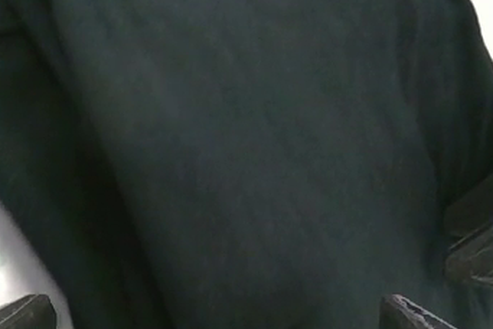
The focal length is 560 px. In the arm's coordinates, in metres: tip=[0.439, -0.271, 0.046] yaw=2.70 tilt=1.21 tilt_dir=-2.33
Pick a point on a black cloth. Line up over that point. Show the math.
Black cloth: at (227, 103)
Where the gripper would land: (204, 309)
Error right in the picture ≈ 0.007 m
Error up in the picture ≈ 0.063 m
Picture right, in the arm's axes = (cos(yaw), sin(yaw)) = (cos(2.70), sin(2.70)) = (-0.904, 0.427)
Picture up, in the arm's axes = (-sin(yaw), cos(yaw)) = (-0.427, -0.904)
Move = error right × picture right + error up × picture up = 0.007 × (-0.904, 0.427) + 0.063 × (-0.427, -0.904) = (-0.033, -0.054) m
Target = tip + move = (0.439, -0.271) + (-0.033, -0.054) = (0.406, -0.325) m
Distance to move = √((-0.033)² + (-0.054)²) = 0.063 m
Already lined up (within 0.02 m)? 0.063 ≥ 0.02, so no
